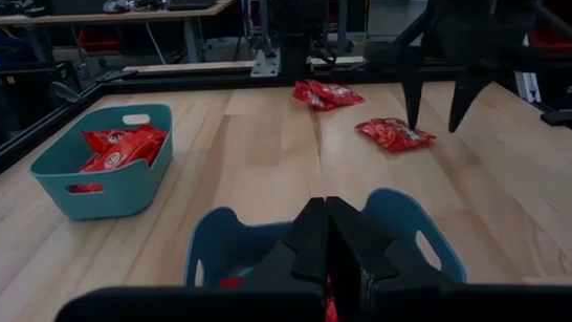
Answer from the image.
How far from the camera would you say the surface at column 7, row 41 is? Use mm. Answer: Approximately 2738 mm.
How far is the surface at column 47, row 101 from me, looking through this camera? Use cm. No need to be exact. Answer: Approximately 205 cm.
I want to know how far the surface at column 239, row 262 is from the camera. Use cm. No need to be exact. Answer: Approximately 27 cm.
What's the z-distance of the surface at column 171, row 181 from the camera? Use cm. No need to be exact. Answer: Approximately 38 cm.
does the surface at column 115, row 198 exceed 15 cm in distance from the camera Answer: Yes.
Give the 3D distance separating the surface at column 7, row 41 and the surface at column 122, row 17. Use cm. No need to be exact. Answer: Approximately 133 cm.
